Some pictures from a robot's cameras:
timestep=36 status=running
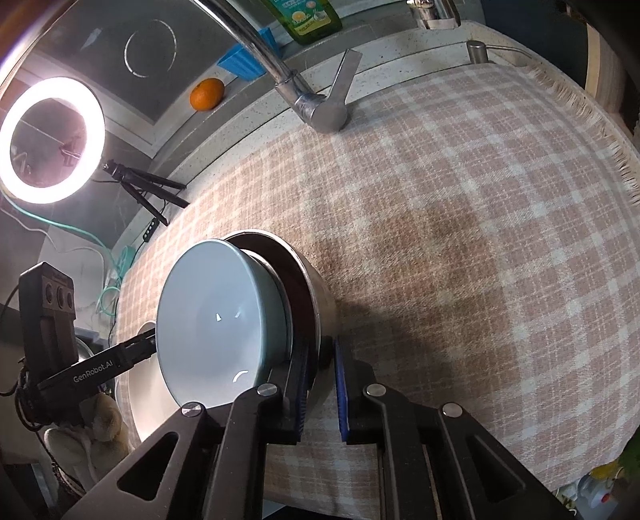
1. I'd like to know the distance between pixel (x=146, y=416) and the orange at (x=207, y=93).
I get 53 cm.
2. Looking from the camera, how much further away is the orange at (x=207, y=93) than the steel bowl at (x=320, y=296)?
The orange at (x=207, y=93) is 20 cm farther back.
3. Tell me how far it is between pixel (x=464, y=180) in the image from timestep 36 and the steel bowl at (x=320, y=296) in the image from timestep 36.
My estimate is 15 cm.
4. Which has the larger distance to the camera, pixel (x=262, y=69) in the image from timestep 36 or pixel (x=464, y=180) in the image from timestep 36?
Pixel (x=262, y=69) in the image from timestep 36 is further away.
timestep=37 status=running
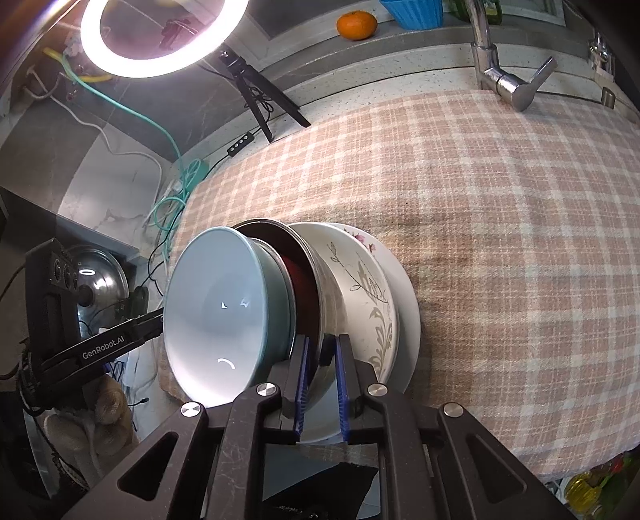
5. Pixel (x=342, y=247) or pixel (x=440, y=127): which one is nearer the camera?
Pixel (x=342, y=247) is closer to the camera.
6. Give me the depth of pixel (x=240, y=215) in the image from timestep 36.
Depth: 28 cm.
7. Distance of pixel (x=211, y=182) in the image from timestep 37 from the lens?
About 44 cm from the camera.
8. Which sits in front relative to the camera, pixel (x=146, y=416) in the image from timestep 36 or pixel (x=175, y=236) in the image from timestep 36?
Pixel (x=146, y=416) in the image from timestep 36 is nearer the lens.
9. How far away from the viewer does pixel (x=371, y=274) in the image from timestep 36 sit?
Pixel (x=371, y=274) in the image from timestep 36 sits about 18 cm away.
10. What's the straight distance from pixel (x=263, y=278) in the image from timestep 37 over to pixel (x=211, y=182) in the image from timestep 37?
Just about 42 cm.
